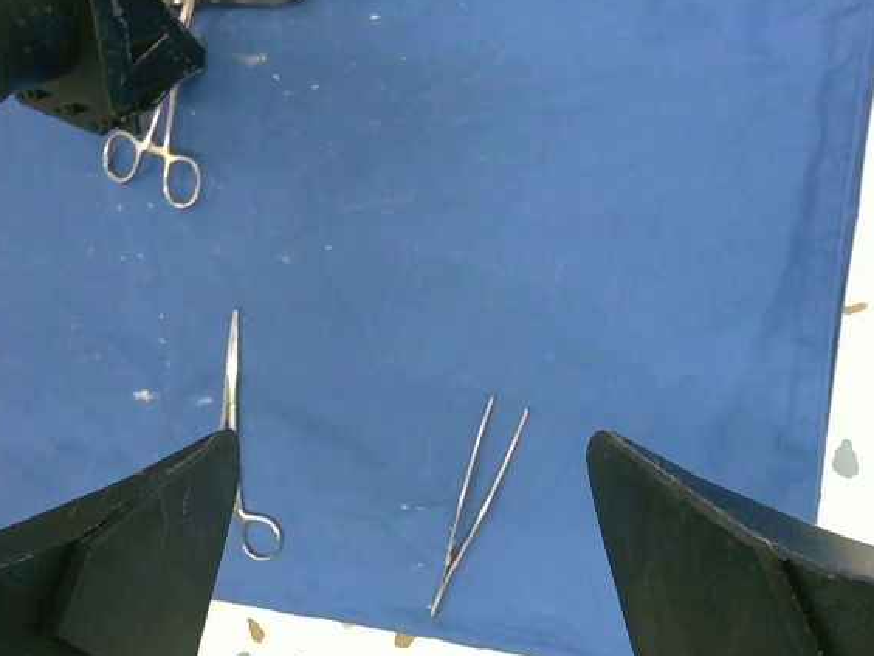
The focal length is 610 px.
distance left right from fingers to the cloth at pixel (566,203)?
3.0 inches to the right
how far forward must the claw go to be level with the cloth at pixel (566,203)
7.3 inches
